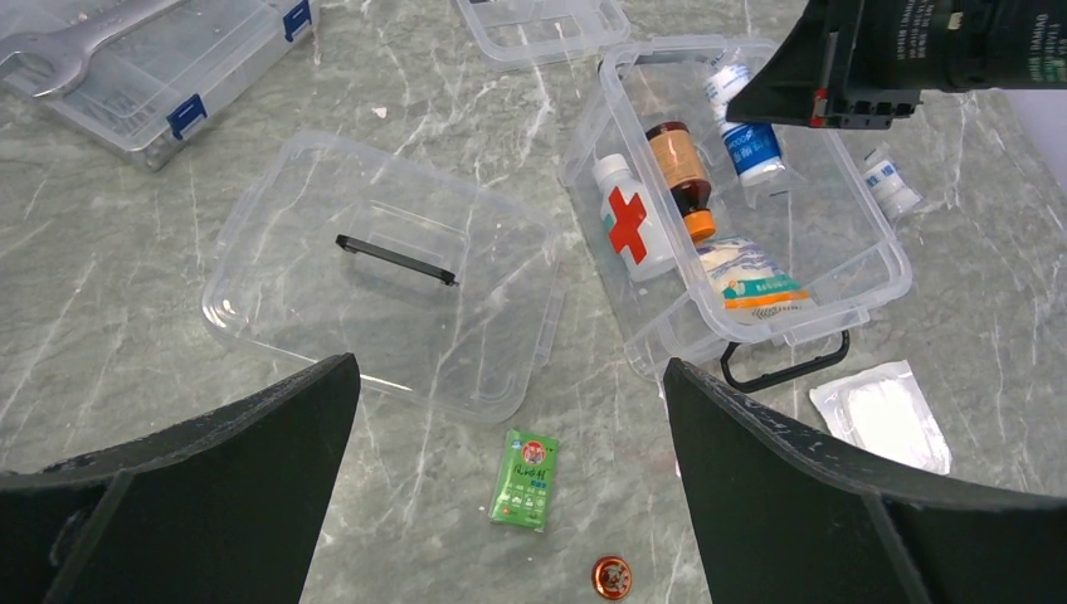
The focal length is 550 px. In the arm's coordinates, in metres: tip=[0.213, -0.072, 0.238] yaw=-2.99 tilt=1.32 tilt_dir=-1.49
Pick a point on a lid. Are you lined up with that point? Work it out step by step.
Lid: pixel (308, 301)
Going straight down, the gripper lands at: (429, 471)
Error right in the image ≈ -0.092 m
Error up in the image ≈ 0.108 m
Image right, in the arm's axes = (cos(yaw), sin(yaw)) = (cos(-2.99), sin(-2.99)) = (-0.989, -0.151)
Image up, in the arm's axes = (-sin(yaw), cos(yaw)) = (0.151, -0.989)
Move = error right * image right + error up * image up = -0.092 * (-0.989, -0.151) + 0.108 * (0.151, -0.989) = (0.107, -0.093) m
Target = tip + move = (0.213, -0.072) + (0.107, -0.093) = (0.320, -0.165) m
Length of the move = sqrt(0.107^2 + (-0.093)^2) = 0.142 m
Lined up (within 0.02 m)? 0.142 >= 0.02, so no
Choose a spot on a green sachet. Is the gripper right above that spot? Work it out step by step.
Green sachet: pixel (527, 466)
Going straight down, the gripper lands at: (429, 471)
Error right in the image ≈ 0.060 m
Error up in the image ≈ 0.003 m
Image right, in the arm's axes = (cos(yaw), sin(yaw)) = (cos(-2.99), sin(-2.99)) = (-0.989, -0.151)
Image up, in the arm's axes = (-sin(yaw), cos(yaw)) = (0.151, -0.989)
Move = error right * image right + error up * image up = 0.060 * (-0.989, -0.151) + 0.003 * (0.151, -0.989) = (-0.059, -0.012) m
Target = tip + move = (0.213, -0.072) + (-0.059, -0.012) = (0.154, -0.084) m
Length of the move = sqrt((-0.059)^2 + (-0.012)^2) = 0.060 m
Lined up (within 0.02 m)? 0.060 >= 0.02, so no
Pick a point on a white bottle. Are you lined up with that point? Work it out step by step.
White bottle: pixel (634, 225)
Going straight down, the gripper lands at: (429, 471)
Error right in the image ≈ 0.118 m
Error up in the image ≈ 0.158 m
Image right, in the arm's axes = (cos(yaw), sin(yaw)) = (cos(-2.99), sin(-2.99)) = (-0.989, -0.151)
Image up, in the arm's axes = (-sin(yaw), cos(yaw)) = (0.151, -0.989)
Move = error right * image right + error up * image up = 0.118 * (-0.989, -0.151) + 0.158 * (0.151, -0.989) = (-0.093, -0.174) m
Target = tip + move = (0.213, -0.072) + (-0.093, -0.174) = (0.120, -0.246) m
Length of the move = sqrt((-0.093)^2 + (-0.174)^2) = 0.197 m
Lined up (within 0.02 m)? 0.197 >= 0.02, so no
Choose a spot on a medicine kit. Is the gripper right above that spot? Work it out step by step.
Medicine kit: pixel (805, 239)
Going straight down, the gripper lands at: (429, 471)
Error right in the image ≈ 0.301 m
Error up in the image ≈ 0.200 m
Image right, in the arm's axes = (cos(yaw), sin(yaw)) = (cos(-2.99), sin(-2.99)) = (-0.989, -0.151)
Image up, in the arm's axes = (-sin(yaw), cos(yaw)) = (0.151, -0.989)
Move = error right * image right + error up * image up = 0.301 * (-0.989, -0.151) + 0.200 * (0.151, -0.989) = (-0.267, -0.243) m
Target = tip + move = (0.213, -0.072) + (-0.267, -0.243) = (-0.054, -0.315) m
Length of the move = sqrt((-0.267)^2 + (-0.243)^2) = 0.361 m
Lined up (within 0.02 m)? 0.361 >= 0.02, so no
